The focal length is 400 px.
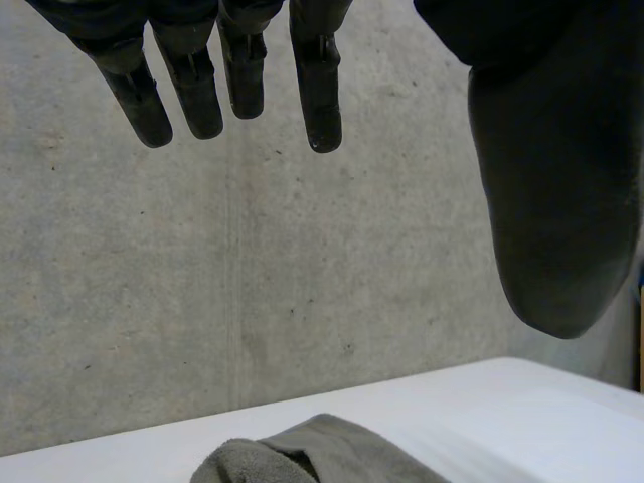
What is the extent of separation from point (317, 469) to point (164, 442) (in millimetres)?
311

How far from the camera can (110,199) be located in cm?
55.9

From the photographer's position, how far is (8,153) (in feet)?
1.660

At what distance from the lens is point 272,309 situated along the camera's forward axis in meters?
0.670

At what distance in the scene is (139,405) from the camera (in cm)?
57.8

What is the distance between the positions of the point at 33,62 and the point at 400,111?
1.975 feet

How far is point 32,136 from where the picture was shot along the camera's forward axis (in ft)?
1.697

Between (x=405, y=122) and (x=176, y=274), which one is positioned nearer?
(x=176, y=274)

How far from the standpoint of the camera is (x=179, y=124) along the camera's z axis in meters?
0.599

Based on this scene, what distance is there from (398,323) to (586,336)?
2.136ft

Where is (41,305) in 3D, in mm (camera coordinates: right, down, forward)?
(-376, 81, 523)

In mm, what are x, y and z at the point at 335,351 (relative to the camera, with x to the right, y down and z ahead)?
(23, 196, 726)

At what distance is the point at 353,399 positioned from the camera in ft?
2.244

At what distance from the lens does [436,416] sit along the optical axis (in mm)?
606

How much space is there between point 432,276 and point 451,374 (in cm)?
20.3

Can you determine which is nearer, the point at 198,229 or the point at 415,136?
the point at 198,229

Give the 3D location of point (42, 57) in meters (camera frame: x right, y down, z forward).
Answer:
(-0.373, -0.249, 0.521)

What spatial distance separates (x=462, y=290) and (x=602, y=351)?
1.927 feet

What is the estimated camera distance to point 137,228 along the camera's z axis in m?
0.575

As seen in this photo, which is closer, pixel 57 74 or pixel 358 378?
pixel 57 74

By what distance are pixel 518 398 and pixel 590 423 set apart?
0.113m
